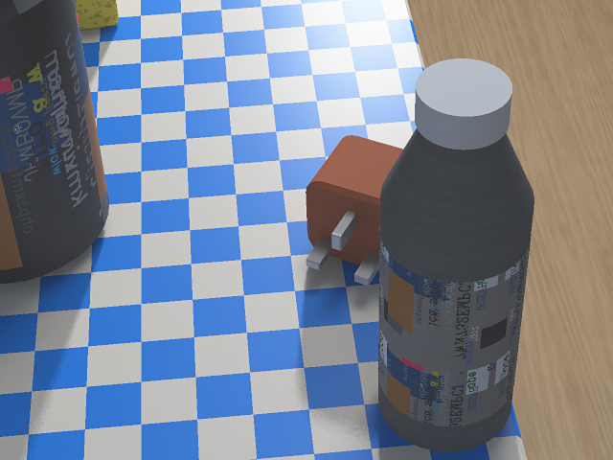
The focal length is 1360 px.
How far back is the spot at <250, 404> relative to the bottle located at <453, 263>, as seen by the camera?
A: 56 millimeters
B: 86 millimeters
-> B
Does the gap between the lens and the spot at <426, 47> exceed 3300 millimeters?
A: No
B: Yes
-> A
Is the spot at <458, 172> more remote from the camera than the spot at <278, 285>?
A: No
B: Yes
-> A
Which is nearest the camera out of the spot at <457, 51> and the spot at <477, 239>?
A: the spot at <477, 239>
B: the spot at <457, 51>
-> A
